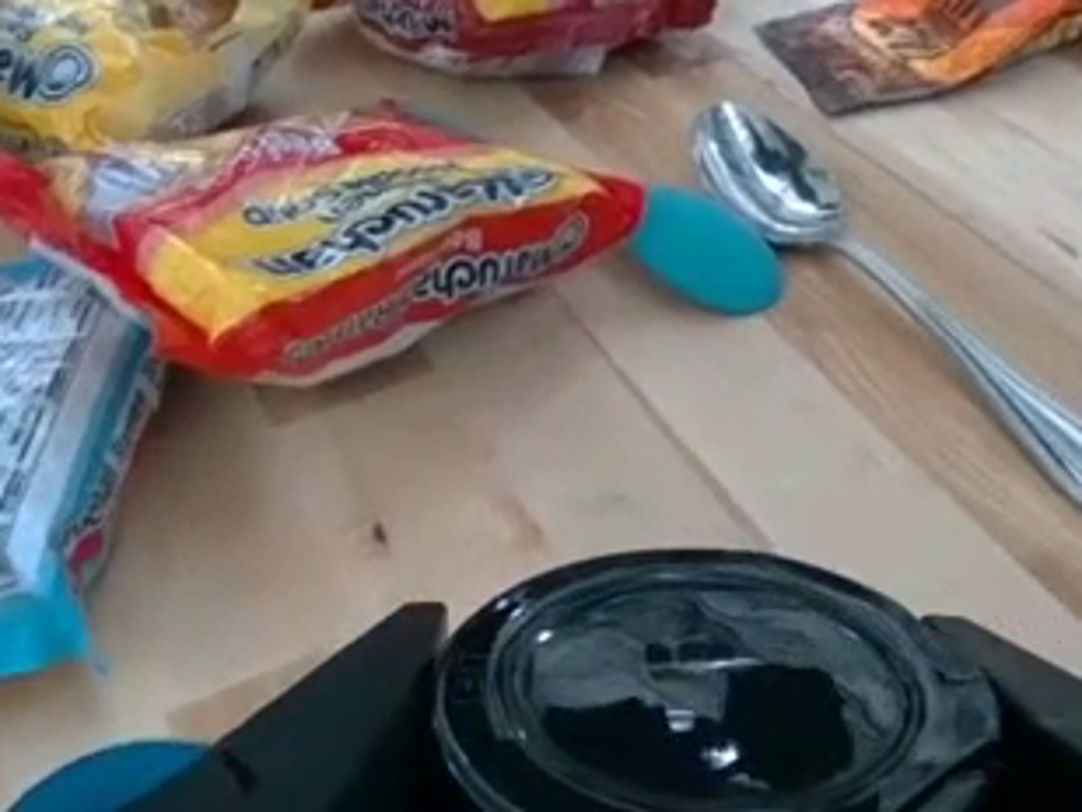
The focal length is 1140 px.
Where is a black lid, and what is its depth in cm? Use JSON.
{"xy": [709, 722], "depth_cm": 8.4}
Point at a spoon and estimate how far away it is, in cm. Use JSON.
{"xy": [765, 176], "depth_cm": 33.8}
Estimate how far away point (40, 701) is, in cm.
24.0
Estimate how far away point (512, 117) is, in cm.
40.9
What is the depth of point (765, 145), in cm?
34.3
